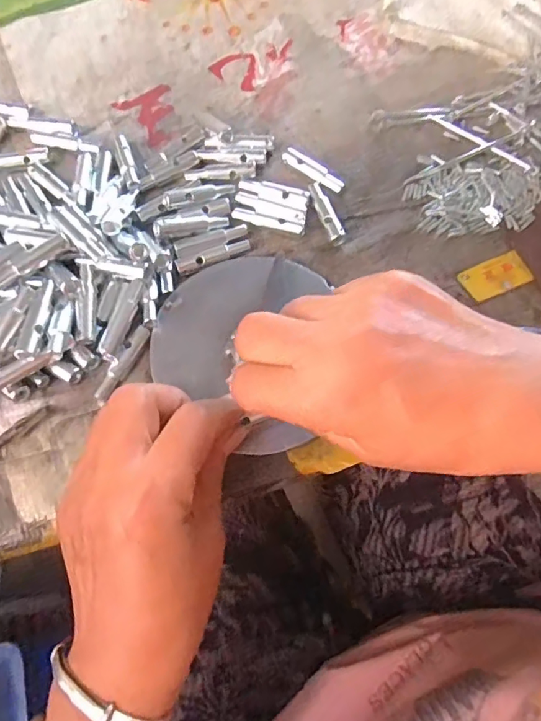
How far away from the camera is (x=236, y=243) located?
0.333m

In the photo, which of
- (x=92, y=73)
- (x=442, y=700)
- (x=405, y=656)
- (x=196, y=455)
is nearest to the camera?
(x=196, y=455)

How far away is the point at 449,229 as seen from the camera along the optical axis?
0.346 meters

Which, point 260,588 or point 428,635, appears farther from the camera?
point 260,588

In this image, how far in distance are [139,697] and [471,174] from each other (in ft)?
1.225

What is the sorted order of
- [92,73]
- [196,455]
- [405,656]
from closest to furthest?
[196,455], [405,656], [92,73]

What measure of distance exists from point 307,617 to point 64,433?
26.4 centimetres

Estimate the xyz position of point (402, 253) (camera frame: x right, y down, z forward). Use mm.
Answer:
(89, -72, 338)

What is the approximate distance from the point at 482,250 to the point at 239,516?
11.47 inches

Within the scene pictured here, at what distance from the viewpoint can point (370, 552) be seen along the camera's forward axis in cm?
46.2

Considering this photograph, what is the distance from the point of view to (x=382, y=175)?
36.4cm

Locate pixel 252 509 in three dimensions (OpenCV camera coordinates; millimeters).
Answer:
(-16, 136, 450)

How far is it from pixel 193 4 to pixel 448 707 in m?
0.538

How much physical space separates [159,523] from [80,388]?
5.01 inches

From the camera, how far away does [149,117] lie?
386 millimetres

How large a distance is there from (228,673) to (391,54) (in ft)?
1.689

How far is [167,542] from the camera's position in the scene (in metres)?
0.213

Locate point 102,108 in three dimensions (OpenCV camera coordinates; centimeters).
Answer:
(-13.0, -19.6, 38.8)

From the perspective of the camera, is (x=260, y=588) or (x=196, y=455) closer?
(x=196, y=455)

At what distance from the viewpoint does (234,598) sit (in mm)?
407

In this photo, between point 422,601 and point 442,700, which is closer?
point 442,700

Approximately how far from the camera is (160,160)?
1.181 feet

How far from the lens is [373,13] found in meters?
0.425
